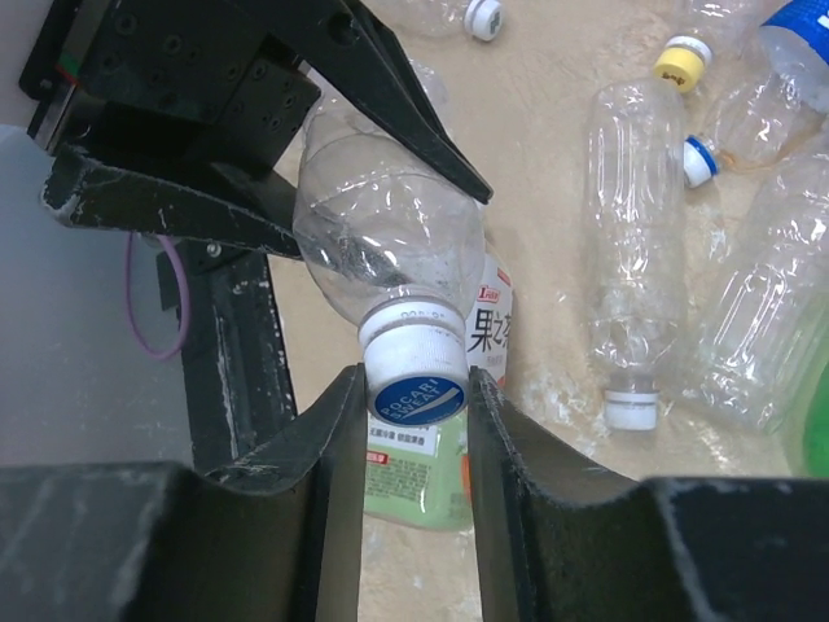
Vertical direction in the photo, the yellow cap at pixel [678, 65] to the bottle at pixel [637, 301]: down.
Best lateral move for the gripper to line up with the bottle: right.
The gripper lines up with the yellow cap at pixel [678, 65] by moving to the right.
